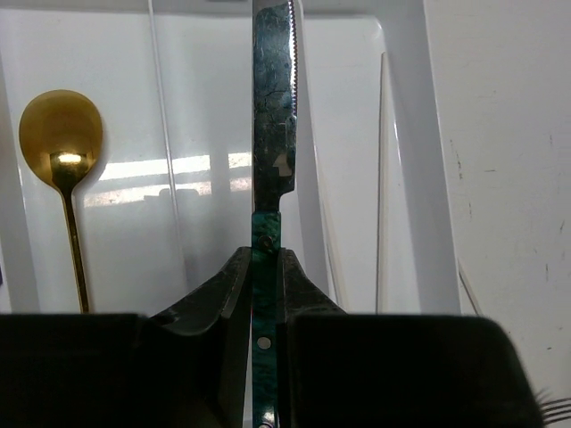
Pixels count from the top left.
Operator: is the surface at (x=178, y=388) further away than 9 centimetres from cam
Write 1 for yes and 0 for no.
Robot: 0
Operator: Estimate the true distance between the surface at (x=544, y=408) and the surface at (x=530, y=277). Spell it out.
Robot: Twelve centimetres.
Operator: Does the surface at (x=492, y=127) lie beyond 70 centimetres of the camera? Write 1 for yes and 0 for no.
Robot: 0
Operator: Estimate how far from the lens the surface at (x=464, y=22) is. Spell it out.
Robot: Twenty-eight centimetres.
